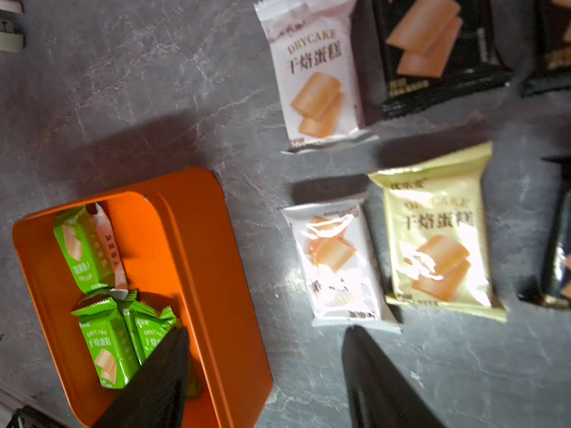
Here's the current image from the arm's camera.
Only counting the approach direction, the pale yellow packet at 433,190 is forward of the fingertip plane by 0.07 metres.
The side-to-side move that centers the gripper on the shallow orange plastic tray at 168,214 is 0.06 metres to the left.
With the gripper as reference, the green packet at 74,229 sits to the left.
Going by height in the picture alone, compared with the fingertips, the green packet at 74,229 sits higher.
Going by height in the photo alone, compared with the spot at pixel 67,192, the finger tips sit lower.
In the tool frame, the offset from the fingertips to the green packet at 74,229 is 0.17 metres to the left, 0.07 metres down and 0.15 metres forward.
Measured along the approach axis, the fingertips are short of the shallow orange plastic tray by 0.09 metres.
